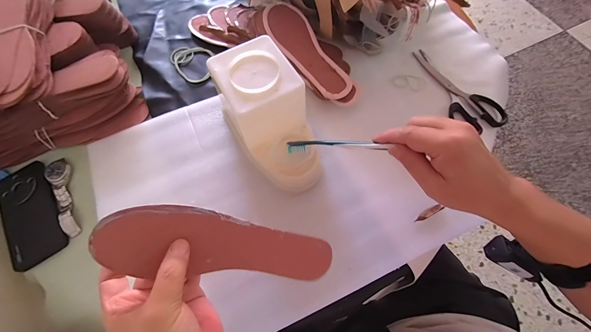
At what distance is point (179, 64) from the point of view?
1.713ft

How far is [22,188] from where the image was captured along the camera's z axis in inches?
16.78

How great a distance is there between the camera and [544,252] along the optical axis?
11.50 inches

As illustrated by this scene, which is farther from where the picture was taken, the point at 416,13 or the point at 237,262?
the point at 416,13

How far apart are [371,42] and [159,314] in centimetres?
49.9

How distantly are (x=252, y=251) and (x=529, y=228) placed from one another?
0.932 feet

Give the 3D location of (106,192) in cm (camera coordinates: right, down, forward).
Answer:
(-28.5, 4.0, 40.9)

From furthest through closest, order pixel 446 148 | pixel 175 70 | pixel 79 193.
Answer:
pixel 175 70
pixel 79 193
pixel 446 148

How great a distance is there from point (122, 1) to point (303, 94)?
53.1cm

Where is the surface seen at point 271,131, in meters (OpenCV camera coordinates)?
(-0.033, -0.047, 0.367)

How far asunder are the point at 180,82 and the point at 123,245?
1.139ft

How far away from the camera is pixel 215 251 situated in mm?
266

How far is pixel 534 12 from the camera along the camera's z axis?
4.856 feet

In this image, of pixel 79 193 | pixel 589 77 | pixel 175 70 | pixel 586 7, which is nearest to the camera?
pixel 79 193

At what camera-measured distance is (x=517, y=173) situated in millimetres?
1151

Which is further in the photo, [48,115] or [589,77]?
[589,77]

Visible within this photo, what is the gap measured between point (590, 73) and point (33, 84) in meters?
2.099

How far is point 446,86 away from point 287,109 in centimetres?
31.4

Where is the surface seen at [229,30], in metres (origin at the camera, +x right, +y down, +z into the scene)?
(-0.128, -0.261, 0.525)

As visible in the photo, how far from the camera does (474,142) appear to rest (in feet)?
0.885

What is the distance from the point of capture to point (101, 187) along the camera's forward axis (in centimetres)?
41.3

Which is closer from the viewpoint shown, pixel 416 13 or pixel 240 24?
pixel 416 13

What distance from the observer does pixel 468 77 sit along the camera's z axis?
48.8 centimetres
